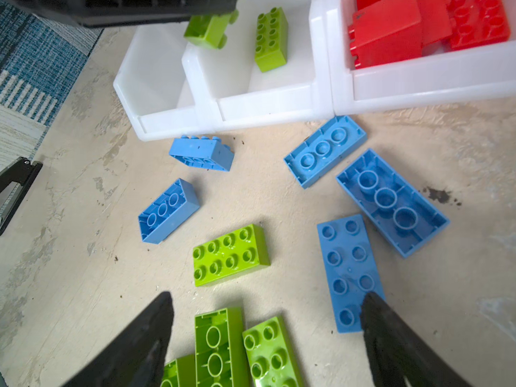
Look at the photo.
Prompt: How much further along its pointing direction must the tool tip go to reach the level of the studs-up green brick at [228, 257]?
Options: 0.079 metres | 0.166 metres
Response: 0.079 metres

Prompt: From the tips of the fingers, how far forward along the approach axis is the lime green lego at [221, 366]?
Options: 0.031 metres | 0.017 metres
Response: 0.031 metres

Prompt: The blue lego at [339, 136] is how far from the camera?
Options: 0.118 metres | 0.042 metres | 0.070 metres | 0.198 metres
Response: 0.198 metres

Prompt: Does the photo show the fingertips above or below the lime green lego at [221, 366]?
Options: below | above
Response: above

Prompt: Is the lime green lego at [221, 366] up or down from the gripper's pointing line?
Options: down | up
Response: down

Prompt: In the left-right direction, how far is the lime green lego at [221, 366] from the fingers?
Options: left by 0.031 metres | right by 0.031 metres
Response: left by 0.031 metres

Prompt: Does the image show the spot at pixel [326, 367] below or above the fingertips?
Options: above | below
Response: below

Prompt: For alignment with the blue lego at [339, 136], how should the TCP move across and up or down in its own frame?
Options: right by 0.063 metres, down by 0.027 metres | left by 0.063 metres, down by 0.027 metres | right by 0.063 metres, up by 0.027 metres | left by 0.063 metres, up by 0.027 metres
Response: right by 0.063 metres, up by 0.027 metres

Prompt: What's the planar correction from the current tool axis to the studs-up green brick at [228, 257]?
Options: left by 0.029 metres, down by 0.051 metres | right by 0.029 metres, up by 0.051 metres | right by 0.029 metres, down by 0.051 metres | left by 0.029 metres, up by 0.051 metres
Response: left by 0.029 metres, down by 0.051 metres

